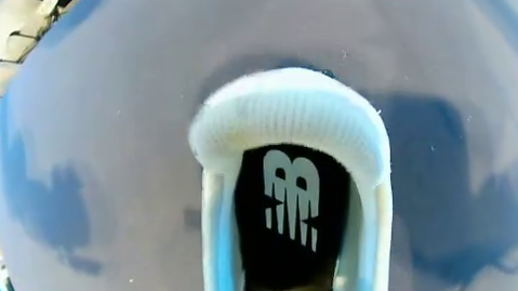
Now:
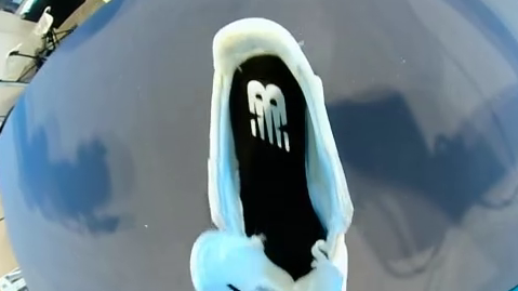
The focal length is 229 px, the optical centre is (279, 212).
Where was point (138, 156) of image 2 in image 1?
[118, 201]
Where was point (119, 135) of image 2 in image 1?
[95, 169]
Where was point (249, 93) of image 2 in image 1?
[265, 168]
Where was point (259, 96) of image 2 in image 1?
[280, 173]
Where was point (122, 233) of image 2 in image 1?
[106, 279]
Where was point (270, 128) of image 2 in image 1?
[293, 219]
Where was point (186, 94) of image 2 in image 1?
[176, 129]
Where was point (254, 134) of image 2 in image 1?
[269, 226]
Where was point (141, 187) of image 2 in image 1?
[123, 238]
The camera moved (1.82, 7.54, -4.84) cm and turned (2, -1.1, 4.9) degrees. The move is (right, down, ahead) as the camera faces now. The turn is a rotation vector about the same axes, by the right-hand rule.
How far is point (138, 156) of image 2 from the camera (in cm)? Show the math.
In image 1: (118, 201)
Lens distortion: too large to triangulate
Depth by eye ≈ 22.8 cm
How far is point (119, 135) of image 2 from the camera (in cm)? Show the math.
In image 1: (95, 169)
Lens distortion: too large to triangulate
Depth by eye ≈ 22.3 cm
